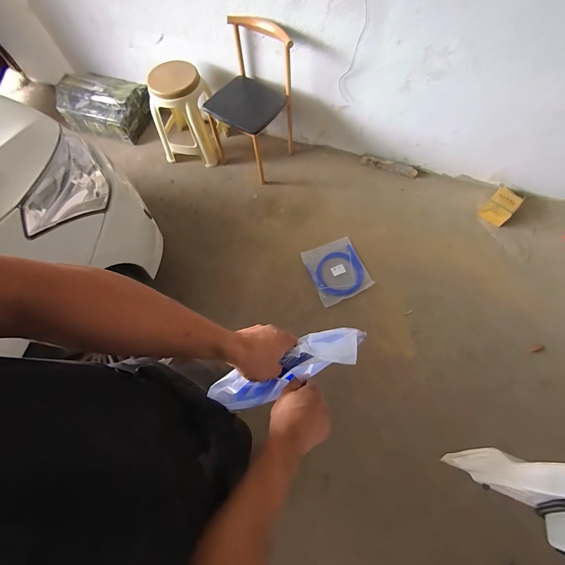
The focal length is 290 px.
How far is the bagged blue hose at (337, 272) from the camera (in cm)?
155.3
